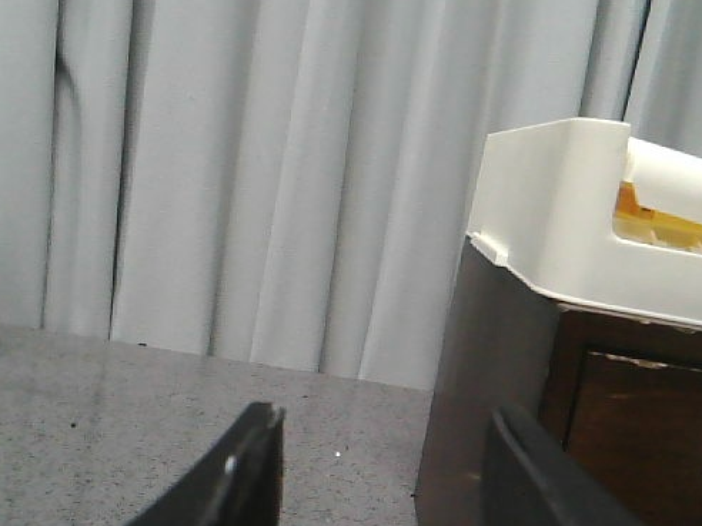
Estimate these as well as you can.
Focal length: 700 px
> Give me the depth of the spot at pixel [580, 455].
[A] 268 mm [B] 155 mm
[A]
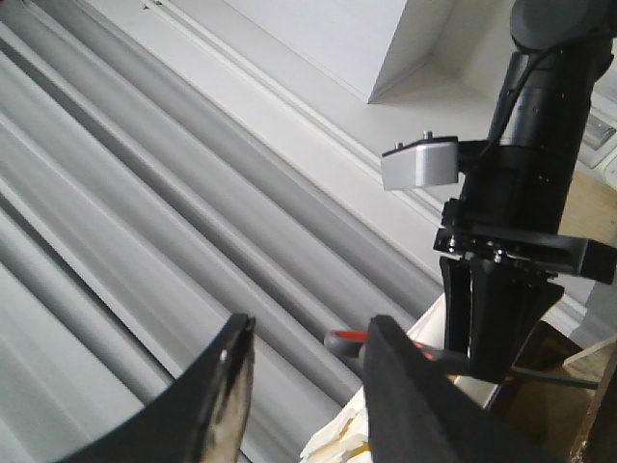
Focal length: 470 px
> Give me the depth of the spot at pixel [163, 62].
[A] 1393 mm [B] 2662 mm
[A]
